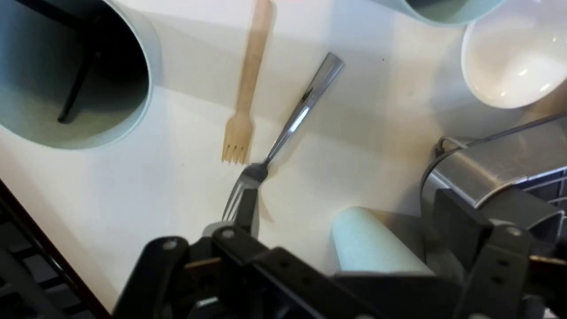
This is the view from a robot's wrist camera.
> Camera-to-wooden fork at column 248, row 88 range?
The wooden fork at column 248, row 88 sits about 31.1 cm away.
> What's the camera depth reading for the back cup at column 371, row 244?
33.0 cm from the camera.
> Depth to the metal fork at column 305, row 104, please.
Its depth is about 32.7 cm.
